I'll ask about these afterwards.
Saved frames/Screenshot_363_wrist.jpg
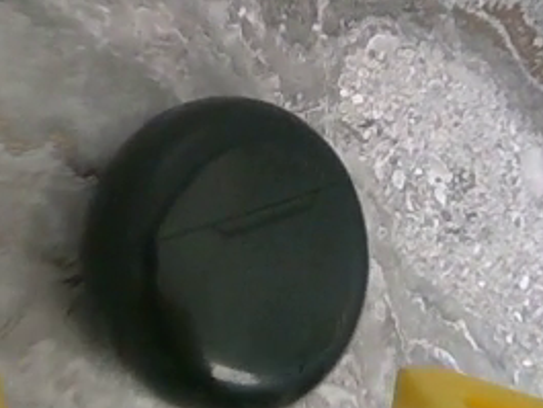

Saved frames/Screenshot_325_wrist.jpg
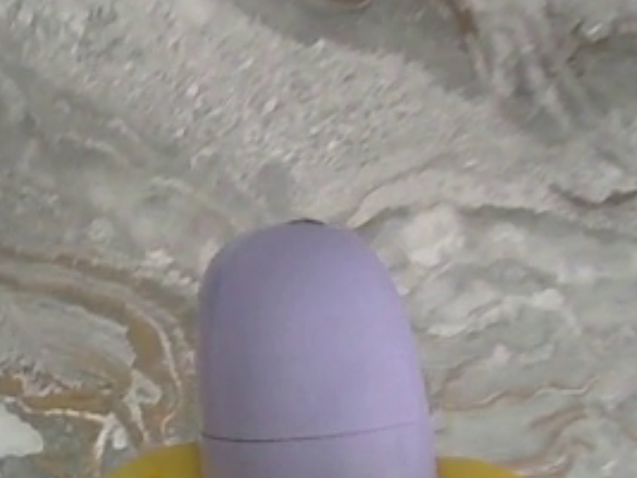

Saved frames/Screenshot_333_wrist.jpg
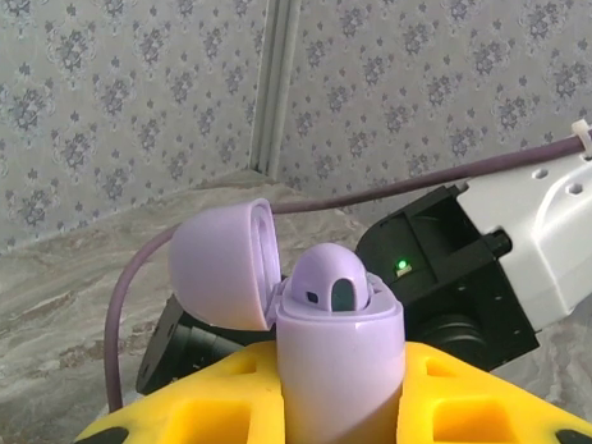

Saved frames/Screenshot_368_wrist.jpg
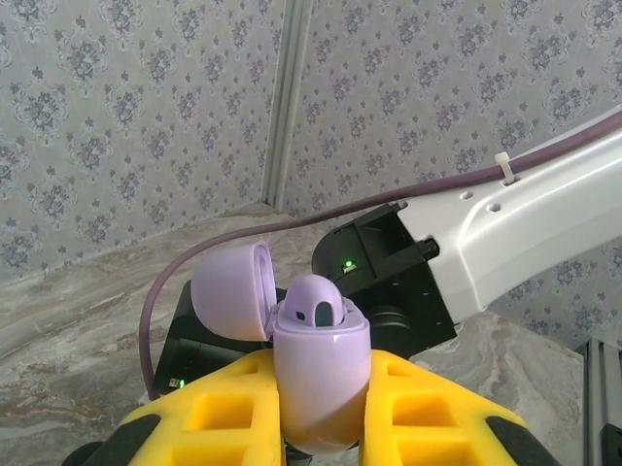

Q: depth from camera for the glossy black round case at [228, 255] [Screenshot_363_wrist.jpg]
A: Approximately 117 mm
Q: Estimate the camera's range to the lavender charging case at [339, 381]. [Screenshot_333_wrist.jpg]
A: Approximately 72 mm
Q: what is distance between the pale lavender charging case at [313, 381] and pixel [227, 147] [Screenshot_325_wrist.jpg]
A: Approximately 173 mm
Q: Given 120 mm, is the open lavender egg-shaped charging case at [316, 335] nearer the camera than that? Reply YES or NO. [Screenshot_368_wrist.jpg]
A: YES
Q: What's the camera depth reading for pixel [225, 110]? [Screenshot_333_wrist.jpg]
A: Approximately 863 mm
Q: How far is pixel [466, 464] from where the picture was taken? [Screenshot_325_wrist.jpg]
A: Approximately 88 mm
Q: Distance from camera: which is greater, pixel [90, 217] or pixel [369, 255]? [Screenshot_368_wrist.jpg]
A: Pixel [90, 217]
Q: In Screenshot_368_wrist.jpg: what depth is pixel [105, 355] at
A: Approximately 448 mm
